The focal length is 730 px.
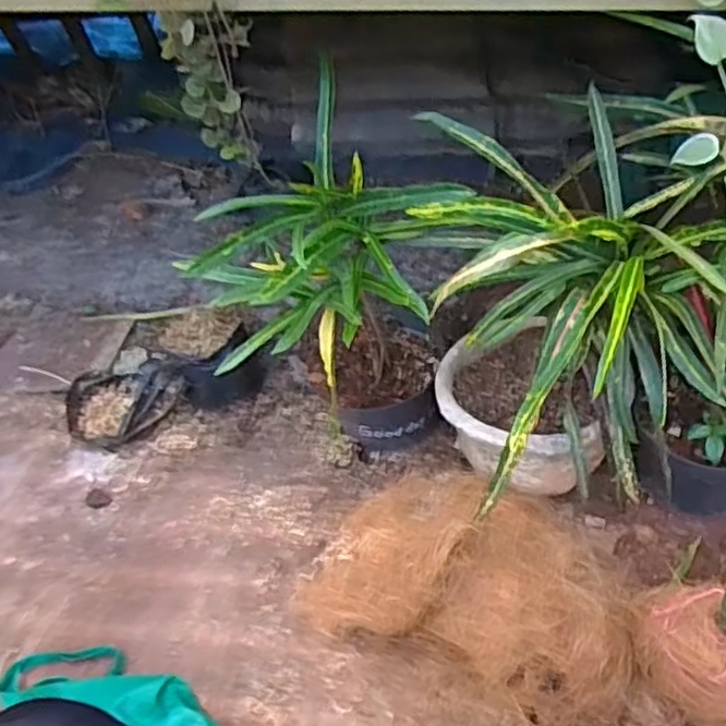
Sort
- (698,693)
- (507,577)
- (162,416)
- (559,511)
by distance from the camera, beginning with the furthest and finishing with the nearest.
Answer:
1. (162,416)
2. (559,511)
3. (507,577)
4. (698,693)

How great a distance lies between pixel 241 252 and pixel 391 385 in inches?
11.27

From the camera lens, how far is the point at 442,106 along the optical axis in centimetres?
128.5

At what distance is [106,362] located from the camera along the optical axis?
3.745 feet

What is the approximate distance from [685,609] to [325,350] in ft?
1.42

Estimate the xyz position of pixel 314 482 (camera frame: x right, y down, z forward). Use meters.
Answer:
(-0.061, 0.156, 0.946)

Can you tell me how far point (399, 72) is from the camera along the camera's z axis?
4.185 ft

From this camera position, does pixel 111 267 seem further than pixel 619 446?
Yes

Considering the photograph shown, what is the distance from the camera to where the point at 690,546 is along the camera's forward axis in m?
0.79

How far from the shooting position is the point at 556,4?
2.049 feet

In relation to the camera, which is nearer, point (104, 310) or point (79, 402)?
point (79, 402)

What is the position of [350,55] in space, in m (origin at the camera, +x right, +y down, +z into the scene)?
(-0.017, -0.520, 1.257)

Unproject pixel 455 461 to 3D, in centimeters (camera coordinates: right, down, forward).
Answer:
(11.9, 12.7, 91.9)

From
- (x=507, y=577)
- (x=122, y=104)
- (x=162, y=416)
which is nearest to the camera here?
(x=507, y=577)

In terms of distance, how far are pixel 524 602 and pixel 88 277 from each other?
3.190ft

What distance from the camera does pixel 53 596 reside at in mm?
906

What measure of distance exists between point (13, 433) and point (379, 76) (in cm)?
82.2

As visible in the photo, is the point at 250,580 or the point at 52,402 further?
the point at 52,402

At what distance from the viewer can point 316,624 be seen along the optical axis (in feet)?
2.61

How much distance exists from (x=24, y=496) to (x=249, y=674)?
43.6cm

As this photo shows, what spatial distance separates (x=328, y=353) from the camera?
30.12 inches

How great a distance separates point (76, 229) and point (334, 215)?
853 millimetres

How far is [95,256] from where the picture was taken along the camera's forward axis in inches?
53.68
